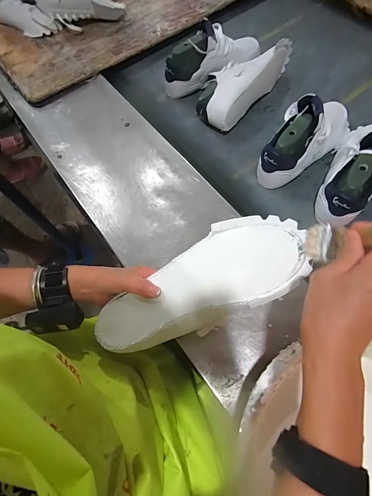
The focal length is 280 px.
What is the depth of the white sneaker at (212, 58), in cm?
68.8
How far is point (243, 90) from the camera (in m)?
0.65
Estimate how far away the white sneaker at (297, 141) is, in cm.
59.0
